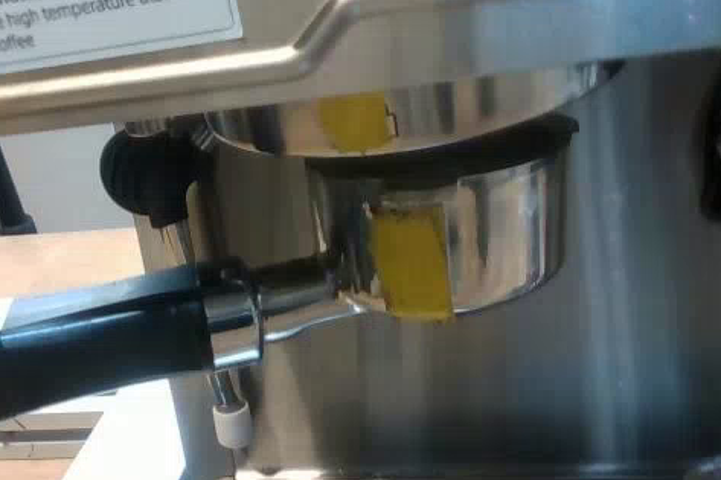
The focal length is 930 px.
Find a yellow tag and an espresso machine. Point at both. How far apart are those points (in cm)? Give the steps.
Yellow tag: pixel (406, 238), depth ≈ 19.8 cm
Espresso machine: pixel (458, 200), depth ≈ 19.1 cm
Gap in the image plane ≈ 1.2 cm
Depth gap = 19.8 - 19.1 = 0.7 cm
Total distance = sqrt(gap in the image plane^2 + depth gap^2) = sqrt(1.2^2 + 0.7^2) = 1.4 cm
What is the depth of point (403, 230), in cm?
19.7
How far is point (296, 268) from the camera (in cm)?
22.0
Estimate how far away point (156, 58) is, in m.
0.15
